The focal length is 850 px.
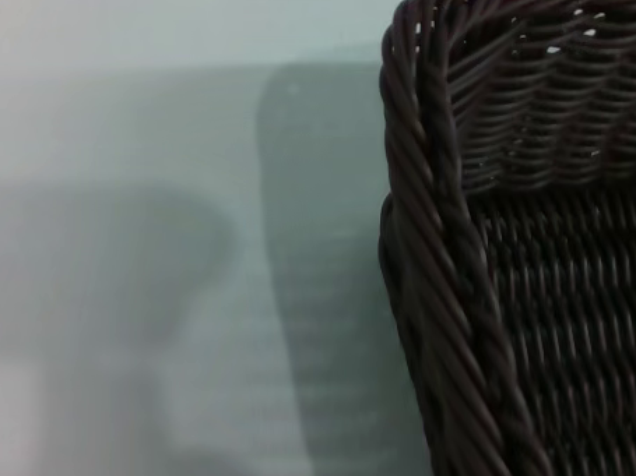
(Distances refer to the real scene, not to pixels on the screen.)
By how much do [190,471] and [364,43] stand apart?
0.177 metres

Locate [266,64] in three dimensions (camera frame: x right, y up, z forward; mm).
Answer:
(-20, 66, 323)

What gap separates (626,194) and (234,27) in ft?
0.532

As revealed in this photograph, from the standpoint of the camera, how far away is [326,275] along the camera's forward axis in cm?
29.7

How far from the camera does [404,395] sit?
28.8 cm

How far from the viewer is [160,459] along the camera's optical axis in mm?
260

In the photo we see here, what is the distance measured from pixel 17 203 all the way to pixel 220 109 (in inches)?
3.08

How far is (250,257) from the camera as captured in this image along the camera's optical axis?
292mm

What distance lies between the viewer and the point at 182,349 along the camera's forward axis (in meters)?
0.274

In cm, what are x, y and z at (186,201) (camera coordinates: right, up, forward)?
(-4.5, 1.3, 29.2)

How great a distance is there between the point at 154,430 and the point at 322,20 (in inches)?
6.79

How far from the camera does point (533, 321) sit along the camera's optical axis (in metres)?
0.290

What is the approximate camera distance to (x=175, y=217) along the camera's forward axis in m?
0.289

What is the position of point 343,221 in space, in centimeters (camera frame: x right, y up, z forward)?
(0.9, 0.6, 30.6)

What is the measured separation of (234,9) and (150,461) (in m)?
0.171

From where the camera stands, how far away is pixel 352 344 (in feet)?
0.954

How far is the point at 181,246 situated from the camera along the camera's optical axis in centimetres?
28.6

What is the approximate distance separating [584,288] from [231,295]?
0.124m
